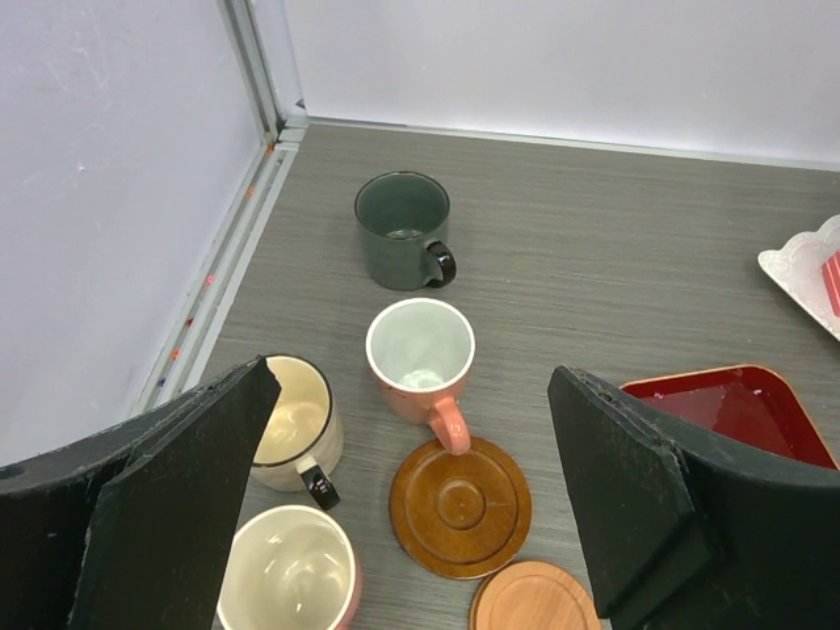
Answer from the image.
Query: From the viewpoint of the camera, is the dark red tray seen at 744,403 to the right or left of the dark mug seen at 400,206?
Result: Right
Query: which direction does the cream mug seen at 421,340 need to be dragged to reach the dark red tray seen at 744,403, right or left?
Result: Right
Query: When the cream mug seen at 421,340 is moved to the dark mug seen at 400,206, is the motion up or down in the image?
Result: Up
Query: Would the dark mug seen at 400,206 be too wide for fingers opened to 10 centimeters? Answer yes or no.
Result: No
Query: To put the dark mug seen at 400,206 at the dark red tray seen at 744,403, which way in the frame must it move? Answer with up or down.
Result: Down
